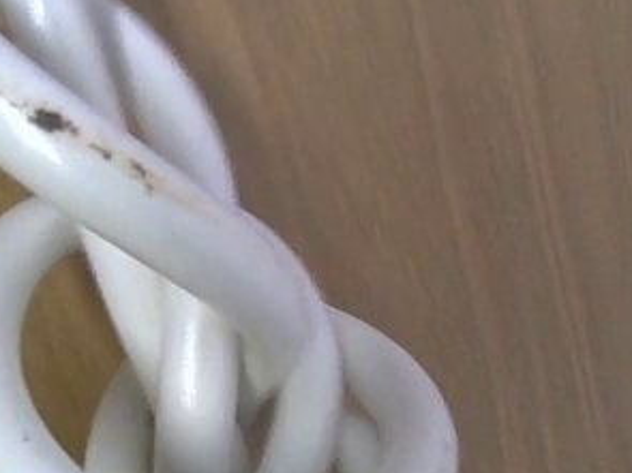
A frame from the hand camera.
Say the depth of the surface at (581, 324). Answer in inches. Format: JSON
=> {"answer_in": 5.7}
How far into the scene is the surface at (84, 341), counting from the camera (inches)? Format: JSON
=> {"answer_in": 3.8}
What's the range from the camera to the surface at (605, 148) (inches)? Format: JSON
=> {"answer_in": 5.7}
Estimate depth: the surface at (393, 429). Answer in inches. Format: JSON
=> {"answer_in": 3.2}
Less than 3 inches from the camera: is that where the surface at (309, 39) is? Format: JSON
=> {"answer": false}
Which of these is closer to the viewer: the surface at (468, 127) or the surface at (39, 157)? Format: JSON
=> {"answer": "surface at (39, 157)"}
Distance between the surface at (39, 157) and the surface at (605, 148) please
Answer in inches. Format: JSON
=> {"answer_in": 4.3}
